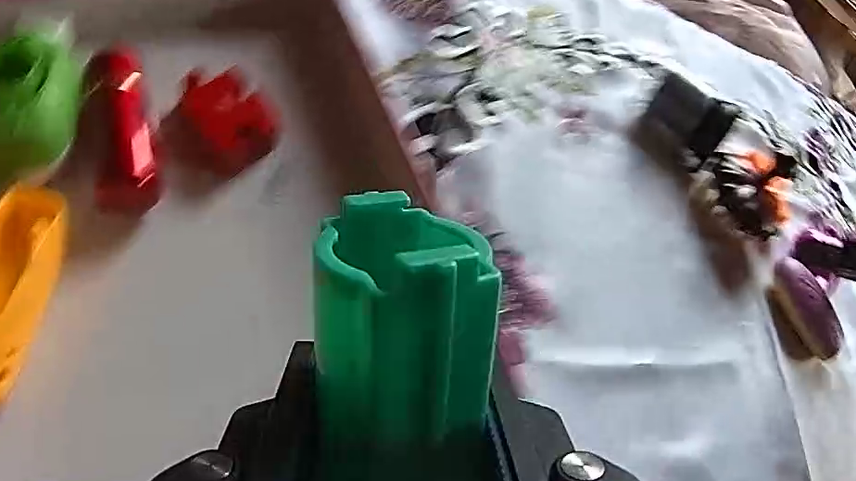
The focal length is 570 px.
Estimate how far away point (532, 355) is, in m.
0.209
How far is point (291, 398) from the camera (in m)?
0.089
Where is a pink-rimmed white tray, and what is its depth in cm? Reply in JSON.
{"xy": [129, 346], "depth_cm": 16.5}
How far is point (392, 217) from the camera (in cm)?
9.1
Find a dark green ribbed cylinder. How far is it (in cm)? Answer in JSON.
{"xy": [402, 329], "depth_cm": 7.7}
